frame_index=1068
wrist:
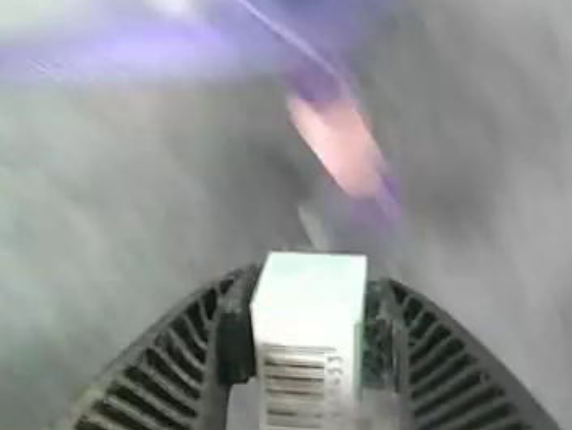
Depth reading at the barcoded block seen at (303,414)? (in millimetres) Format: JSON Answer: {"result_mm": 124}
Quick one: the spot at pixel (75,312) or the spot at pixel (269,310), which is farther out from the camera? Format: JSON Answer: {"result": "spot at pixel (75,312)"}
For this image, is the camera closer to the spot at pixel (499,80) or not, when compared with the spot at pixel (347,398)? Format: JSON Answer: {"result": false}
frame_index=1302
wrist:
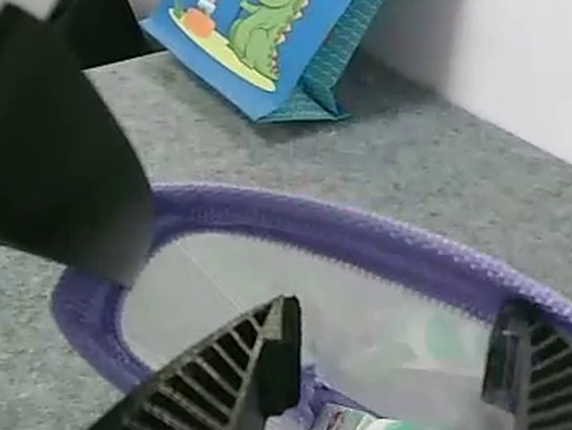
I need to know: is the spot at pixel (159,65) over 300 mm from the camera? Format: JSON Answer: {"result": true}
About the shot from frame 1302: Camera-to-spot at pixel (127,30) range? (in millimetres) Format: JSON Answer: {"result_mm": 764}
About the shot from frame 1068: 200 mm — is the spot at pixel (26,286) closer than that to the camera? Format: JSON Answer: {"result": false}
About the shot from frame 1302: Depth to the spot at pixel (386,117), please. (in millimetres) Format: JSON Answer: {"result_mm": 553}
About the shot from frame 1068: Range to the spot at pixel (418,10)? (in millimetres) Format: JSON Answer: {"result_mm": 328}
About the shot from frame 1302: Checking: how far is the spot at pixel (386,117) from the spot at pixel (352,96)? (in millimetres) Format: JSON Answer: {"result_mm": 42}
